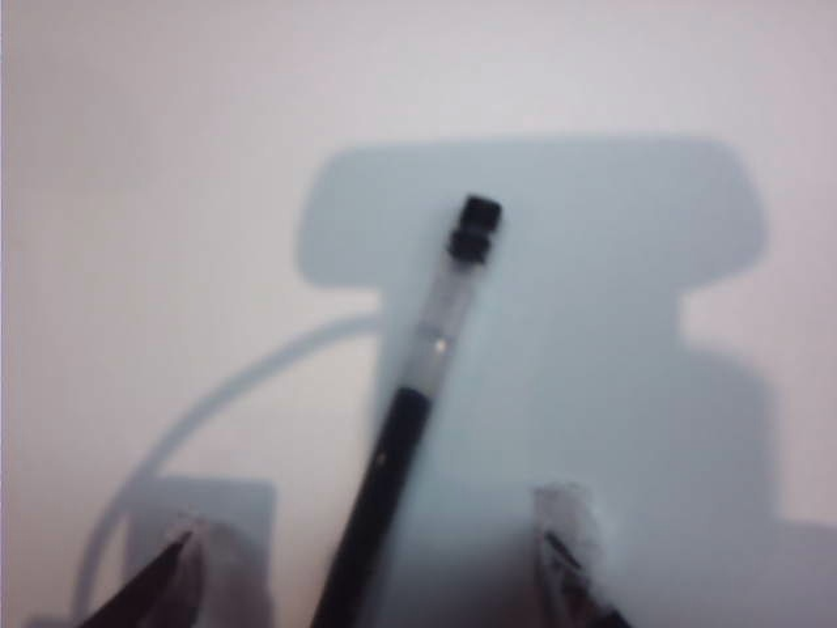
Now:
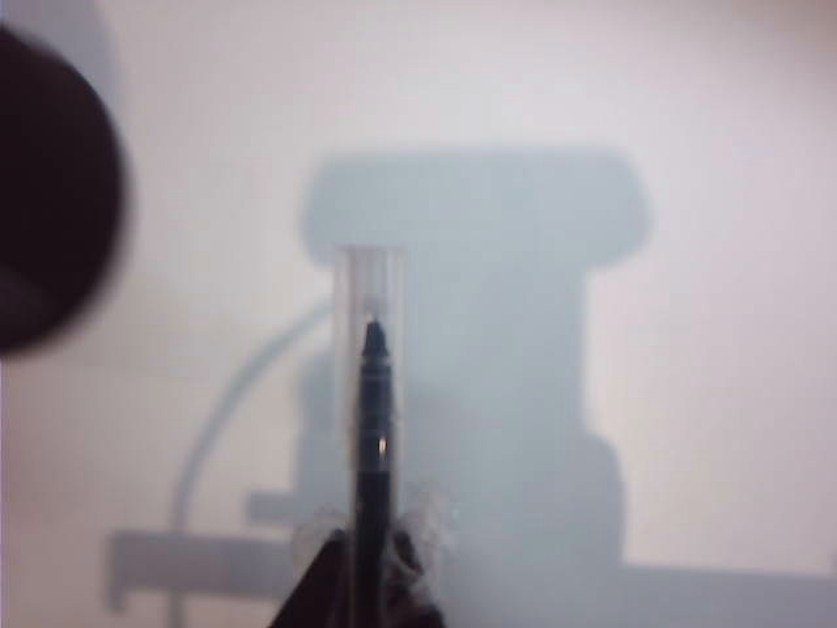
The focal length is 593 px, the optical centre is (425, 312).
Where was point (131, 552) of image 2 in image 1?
out of view
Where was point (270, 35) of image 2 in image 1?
out of view
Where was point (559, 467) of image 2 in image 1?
out of view
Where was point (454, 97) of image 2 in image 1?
out of view
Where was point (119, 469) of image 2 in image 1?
out of view
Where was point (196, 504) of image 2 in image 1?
out of view
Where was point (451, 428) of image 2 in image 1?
out of view
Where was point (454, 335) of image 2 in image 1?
out of view
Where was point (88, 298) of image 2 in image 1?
out of view
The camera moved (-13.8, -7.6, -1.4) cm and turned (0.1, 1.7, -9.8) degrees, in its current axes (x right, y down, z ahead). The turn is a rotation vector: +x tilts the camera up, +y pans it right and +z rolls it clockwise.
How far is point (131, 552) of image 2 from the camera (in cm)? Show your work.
In image 1: out of view, so can't triangulate
Depth: about 15.8 cm
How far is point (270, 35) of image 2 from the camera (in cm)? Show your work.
In image 1: out of view, so can't triangulate
Depth: about 15.4 cm
